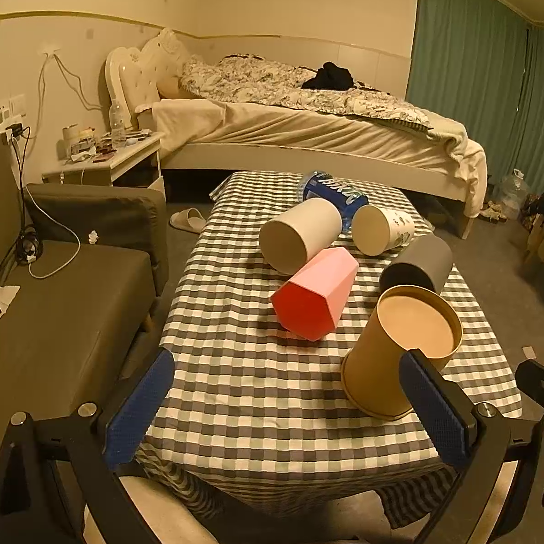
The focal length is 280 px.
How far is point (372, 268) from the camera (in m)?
0.37
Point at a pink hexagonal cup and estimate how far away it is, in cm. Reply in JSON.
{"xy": [317, 294], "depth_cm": 23.7}
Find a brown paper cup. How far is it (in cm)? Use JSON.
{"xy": [392, 356], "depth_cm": 17.6}
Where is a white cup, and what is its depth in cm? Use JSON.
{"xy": [298, 240], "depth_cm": 30.7}
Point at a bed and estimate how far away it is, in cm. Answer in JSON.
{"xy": [296, 113], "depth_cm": 117.9}
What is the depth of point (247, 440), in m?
0.19
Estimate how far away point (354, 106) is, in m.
1.17
